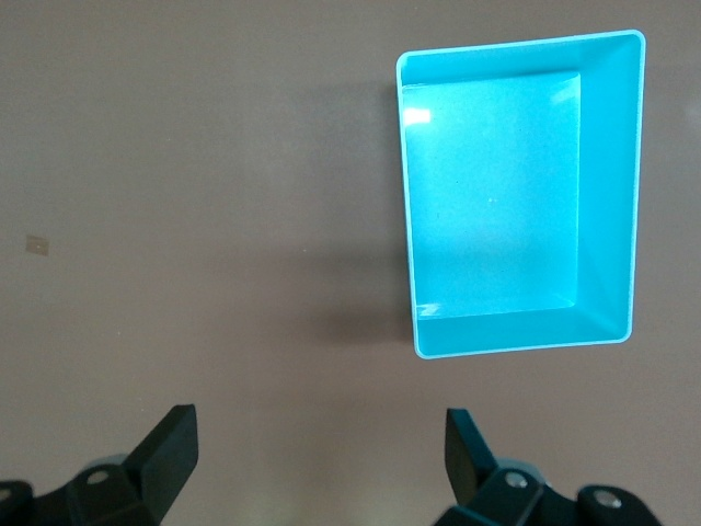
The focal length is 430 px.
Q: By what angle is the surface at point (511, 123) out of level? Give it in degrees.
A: 0°
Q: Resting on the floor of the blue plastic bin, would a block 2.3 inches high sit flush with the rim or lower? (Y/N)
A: Y
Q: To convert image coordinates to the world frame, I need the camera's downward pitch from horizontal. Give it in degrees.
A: 79°
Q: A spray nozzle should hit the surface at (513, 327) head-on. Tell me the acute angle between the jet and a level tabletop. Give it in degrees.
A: 4°
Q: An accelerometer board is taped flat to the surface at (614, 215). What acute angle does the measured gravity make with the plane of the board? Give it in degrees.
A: 1°
